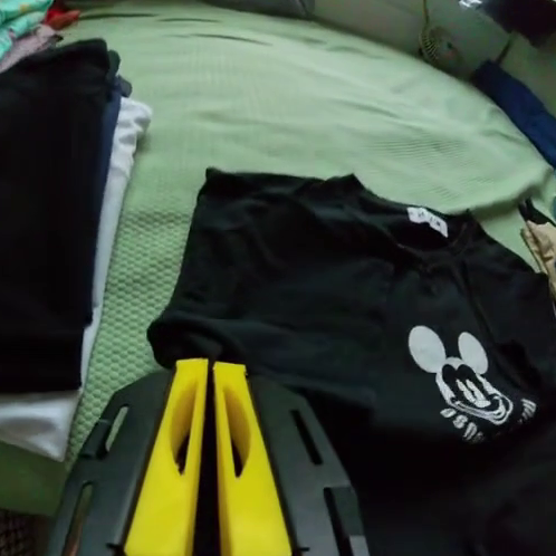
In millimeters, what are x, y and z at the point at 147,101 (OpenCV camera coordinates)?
(-171, -275, 418)

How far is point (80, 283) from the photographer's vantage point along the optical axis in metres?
0.215

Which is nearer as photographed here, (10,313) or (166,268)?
(10,313)

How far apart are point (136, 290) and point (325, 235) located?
192 millimetres

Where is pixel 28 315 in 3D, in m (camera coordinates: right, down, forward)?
(-0.172, 0.015, 0.174)

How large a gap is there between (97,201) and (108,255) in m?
0.050

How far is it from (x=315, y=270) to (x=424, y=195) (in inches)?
10.85

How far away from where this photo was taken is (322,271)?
1.030 ft

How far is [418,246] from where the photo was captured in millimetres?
381

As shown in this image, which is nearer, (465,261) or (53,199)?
(53,199)

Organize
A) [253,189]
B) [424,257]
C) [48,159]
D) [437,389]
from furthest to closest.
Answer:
[424,257], [253,189], [437,389], [48,159]

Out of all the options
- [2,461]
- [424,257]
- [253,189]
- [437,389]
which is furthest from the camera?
[424,257]

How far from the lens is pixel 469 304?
1.219 feet

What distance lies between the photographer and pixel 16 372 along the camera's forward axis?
6.38 inches

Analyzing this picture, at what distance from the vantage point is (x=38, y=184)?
206mm

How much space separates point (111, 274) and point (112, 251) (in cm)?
2.3

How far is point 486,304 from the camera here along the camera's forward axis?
0.380 metres

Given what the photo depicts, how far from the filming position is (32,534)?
363mm

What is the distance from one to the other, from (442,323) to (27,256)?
398 mm

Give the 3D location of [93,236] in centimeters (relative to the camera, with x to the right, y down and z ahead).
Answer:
(-15.1, -4.4, 23.8)

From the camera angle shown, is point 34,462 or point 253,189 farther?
point 253,189

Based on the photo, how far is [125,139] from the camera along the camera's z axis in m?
0.301

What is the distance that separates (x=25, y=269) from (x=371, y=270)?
315 millimetres
